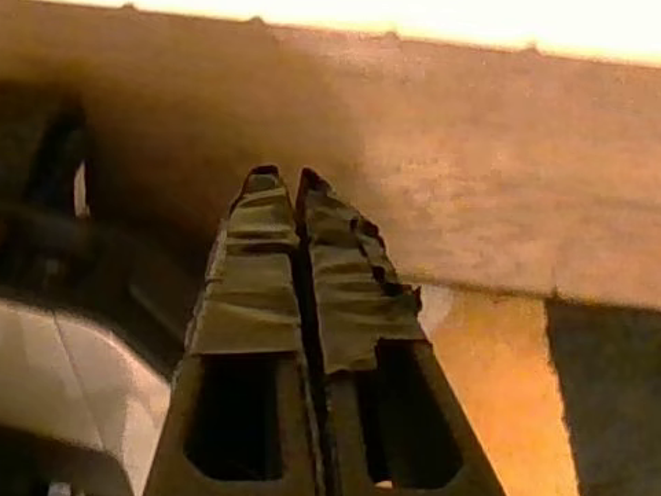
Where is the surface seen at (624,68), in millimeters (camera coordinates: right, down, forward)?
(176, -109, 570)

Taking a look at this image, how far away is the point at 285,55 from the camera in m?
0.589

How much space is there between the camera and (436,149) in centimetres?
61.4

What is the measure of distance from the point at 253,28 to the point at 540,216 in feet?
0.768

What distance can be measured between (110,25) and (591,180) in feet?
1.107

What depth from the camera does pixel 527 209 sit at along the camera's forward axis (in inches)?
24.92

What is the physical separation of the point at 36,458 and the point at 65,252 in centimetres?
12.4

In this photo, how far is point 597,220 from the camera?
63.1cm

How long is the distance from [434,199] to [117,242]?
0.817 feet

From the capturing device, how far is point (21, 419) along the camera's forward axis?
1.538ft

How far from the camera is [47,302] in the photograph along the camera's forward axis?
0.424m

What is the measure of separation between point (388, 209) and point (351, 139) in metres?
0.060

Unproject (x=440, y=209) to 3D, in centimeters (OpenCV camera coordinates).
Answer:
(7.4, -2.7, 64.1)

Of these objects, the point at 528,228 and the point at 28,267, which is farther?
the point at 528,228

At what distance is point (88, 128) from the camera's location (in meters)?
0.639

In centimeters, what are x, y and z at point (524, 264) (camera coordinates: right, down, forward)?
(13.5, 1.2, 65.7)

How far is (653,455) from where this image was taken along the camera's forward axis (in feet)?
2.434

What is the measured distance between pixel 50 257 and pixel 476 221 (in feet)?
1.026

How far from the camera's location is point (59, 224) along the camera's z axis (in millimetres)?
469

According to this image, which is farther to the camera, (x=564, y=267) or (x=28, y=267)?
(x=564, y=267)
